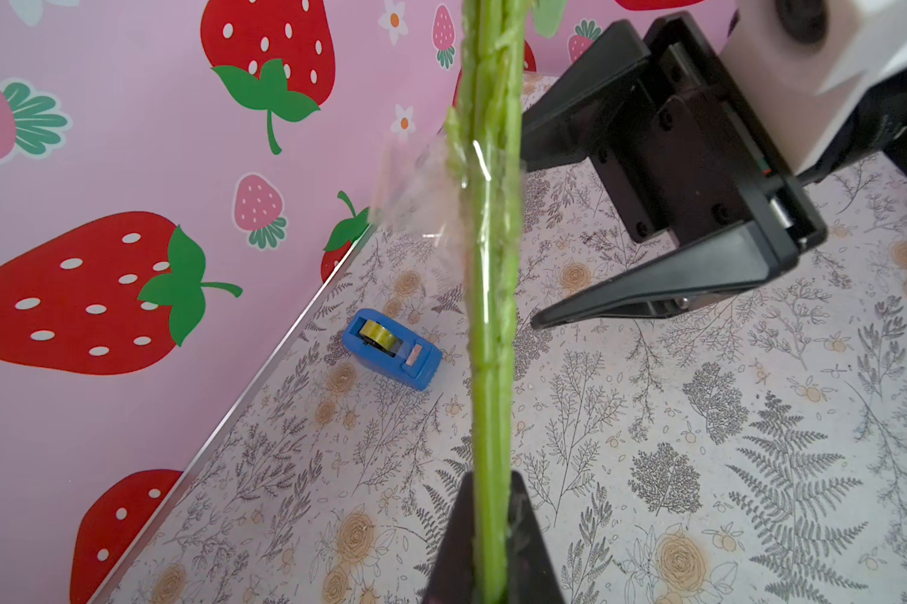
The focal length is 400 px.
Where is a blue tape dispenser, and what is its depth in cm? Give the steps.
Position in the image: (388, 349)
Opposite edges: (349, 325), (433, 375)
Span in pixels = sqrt((433 - 349)^2 + (375 - 325)^2) = 98 px
True span ≈ 12.4 cm
Depth = focal length * true span / span in pixels = 400 * 12.4 / 98 = 50.6 cm
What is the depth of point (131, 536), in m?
0.449
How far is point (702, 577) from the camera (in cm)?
33.3
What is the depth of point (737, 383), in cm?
40.3
